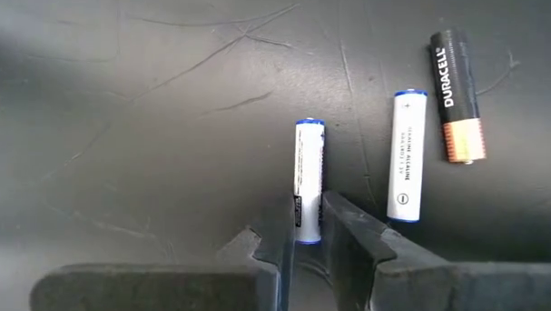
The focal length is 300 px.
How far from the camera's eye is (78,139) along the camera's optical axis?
5.35 inches

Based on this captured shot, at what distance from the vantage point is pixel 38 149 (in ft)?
0.46

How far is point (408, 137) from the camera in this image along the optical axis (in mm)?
100

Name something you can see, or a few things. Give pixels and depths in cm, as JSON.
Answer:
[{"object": "white battery", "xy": [309, 178], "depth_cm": 10.5}, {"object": "black-and-copper battery", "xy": [457, 92], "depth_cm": 9.7}]

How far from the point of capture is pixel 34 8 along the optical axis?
0.14 meters

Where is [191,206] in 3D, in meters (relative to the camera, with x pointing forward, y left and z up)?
(0.124, 0.035, -0.021)

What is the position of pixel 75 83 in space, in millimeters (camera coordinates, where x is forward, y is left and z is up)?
(137, 92, 33)

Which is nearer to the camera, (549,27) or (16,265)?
(549,27)

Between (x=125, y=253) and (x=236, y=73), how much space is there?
0.09 m

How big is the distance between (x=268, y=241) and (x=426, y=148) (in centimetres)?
7.0

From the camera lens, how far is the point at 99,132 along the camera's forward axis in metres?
0.13

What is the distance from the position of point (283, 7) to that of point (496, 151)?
0.309ft

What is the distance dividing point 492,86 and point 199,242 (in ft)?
0.41

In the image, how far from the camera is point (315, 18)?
114 mm

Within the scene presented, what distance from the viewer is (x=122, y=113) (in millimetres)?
131

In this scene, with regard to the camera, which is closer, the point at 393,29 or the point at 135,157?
the point at 393,29

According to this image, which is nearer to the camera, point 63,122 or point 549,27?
point 549,27

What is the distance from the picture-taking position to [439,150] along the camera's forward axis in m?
0.10
